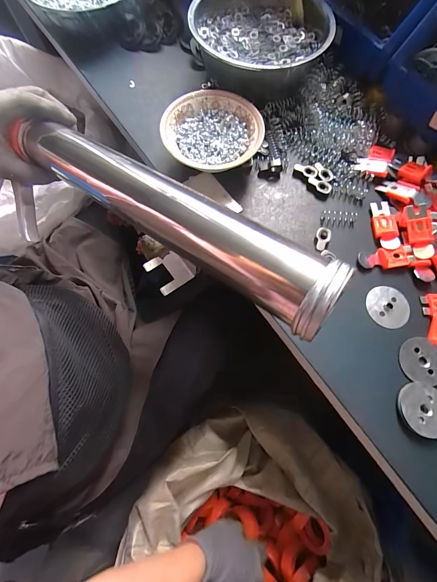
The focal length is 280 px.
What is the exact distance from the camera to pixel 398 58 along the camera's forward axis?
1.047 feet

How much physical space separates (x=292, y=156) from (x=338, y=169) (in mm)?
62

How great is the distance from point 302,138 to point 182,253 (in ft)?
0.873

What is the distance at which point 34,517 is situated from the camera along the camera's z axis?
0.311 meters

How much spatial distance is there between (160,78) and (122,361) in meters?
0.419

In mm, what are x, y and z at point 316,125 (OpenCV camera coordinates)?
(130, -221, 361)

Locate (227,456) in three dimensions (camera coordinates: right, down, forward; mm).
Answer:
(14, 273, 496)

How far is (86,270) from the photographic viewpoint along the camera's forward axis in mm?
488

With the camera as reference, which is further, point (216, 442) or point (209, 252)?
point (216, 442)

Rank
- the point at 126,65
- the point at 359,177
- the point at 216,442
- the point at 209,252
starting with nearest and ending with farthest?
the point at 209,252 < the point at 359,177 < the point at 126,65 < the point at 216,442

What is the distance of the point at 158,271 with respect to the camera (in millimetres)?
874

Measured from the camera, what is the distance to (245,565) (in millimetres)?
473

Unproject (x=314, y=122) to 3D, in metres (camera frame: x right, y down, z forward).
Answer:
(0.127, -0.226, 0.362)

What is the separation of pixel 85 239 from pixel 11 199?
0.125 m

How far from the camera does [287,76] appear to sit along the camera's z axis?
1.192 ft

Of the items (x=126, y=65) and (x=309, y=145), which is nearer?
(x=309, y=145)

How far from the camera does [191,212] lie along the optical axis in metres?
0.217

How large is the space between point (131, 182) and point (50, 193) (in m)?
0.298

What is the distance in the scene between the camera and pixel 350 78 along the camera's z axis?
377mm

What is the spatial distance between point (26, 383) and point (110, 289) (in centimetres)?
27.3

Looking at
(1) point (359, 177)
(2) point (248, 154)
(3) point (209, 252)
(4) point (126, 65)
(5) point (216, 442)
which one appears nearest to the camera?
(3) point (209, 252)

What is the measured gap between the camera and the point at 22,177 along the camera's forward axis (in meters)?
0.312

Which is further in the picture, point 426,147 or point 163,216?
point 426,147
